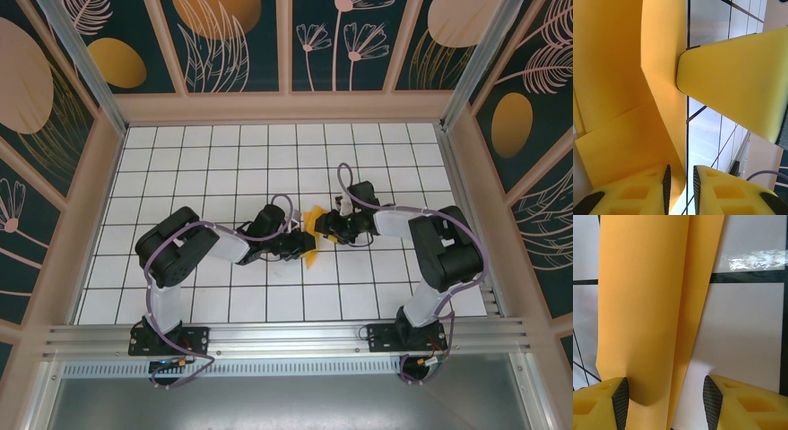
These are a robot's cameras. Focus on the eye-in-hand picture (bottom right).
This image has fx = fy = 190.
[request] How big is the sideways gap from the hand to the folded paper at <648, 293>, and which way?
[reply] 0.7 cm to the left
